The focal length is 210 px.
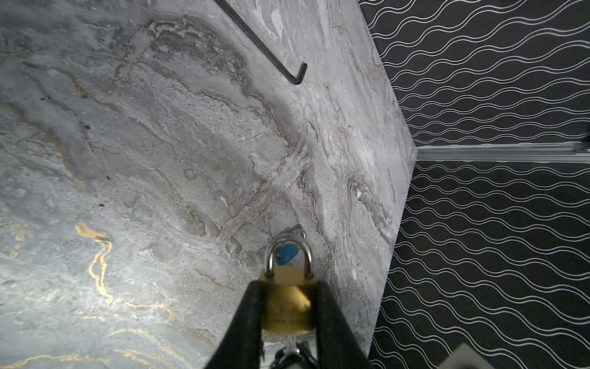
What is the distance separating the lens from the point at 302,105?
34.2cm

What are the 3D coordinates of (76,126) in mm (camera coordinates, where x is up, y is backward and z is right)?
(35, -168, -173)

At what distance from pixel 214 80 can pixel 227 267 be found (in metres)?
0.216

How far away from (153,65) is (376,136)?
1.568ft

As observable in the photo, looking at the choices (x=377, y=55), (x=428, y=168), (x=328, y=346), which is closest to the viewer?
(x=328, y=346)

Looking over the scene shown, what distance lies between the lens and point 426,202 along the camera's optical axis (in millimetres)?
706

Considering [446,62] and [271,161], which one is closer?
[271,161]

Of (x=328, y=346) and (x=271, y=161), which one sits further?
(x=271, y=161)

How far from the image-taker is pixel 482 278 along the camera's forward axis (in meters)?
0.525

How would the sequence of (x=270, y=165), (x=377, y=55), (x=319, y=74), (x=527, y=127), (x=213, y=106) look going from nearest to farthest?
(x=213, y=106) → (x=270, y=165) → (x=319, y=74) → (x=377, y=55) → (x=527, y=127)

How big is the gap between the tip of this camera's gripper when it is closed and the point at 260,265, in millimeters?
224

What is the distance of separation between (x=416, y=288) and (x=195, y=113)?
0.710 meters

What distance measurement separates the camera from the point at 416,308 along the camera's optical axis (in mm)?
577

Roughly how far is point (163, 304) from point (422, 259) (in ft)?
2.246

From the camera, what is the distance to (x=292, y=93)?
12.77 inches

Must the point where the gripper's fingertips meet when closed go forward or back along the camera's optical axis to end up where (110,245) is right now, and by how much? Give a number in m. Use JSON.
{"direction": "forward", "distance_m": 0.092}

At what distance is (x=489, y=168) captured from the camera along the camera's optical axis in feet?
2.102

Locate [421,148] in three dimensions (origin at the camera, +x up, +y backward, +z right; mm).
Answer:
(87, -770, 492)

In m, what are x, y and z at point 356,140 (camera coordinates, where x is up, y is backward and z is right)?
(0.067, -0.462, 0.150)

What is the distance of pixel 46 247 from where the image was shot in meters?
0.160

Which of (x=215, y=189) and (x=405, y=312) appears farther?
(x=405, y=312)

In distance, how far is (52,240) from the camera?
0.163 metres

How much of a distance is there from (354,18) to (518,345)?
0.732 meters

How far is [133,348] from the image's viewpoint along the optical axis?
0.664 ft

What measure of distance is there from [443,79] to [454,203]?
0.357 meters

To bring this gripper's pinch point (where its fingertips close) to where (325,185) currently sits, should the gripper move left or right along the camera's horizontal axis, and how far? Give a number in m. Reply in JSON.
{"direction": "right", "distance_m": 0.067}

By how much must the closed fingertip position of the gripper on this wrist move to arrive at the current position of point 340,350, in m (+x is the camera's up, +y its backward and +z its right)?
(0.006, 0.038, 0.015)
